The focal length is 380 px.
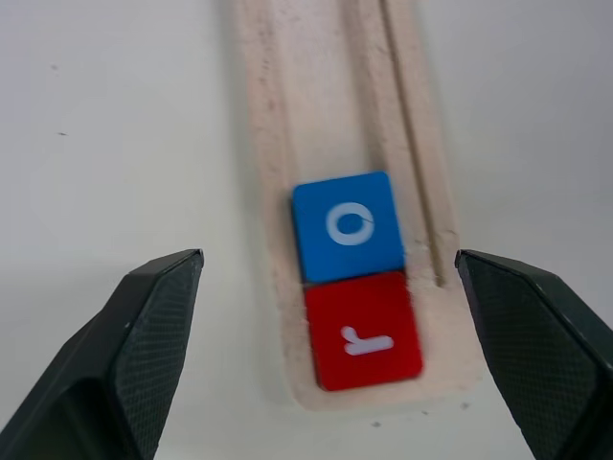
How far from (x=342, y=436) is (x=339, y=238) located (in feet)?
0.204

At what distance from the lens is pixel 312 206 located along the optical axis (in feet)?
0.384

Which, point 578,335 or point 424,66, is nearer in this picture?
point 578,335

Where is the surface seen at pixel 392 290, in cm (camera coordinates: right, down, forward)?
(2.6, 1.8, 11.4)

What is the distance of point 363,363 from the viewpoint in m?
0.112

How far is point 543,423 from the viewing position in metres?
0.067

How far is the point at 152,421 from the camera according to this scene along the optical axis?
69 millimetres

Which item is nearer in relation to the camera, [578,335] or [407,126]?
[578,335]

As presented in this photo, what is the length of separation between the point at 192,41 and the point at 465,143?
108mm

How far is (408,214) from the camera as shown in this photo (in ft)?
0.407

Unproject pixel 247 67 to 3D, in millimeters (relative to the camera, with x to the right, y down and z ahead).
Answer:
(-21, -60, 137)

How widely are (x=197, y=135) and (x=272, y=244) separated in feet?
0.162

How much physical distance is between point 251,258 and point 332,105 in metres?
0.061

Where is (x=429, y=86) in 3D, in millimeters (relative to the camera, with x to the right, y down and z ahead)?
(43, -51, 130)

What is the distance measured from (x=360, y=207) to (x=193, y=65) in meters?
0.085

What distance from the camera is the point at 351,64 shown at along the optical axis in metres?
0.135

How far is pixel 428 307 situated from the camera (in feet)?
0.389

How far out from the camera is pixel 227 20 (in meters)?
0.141

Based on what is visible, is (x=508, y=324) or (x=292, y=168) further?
(x=292, y=168)

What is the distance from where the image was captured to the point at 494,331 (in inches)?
3.29

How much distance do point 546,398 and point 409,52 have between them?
11.4 cm
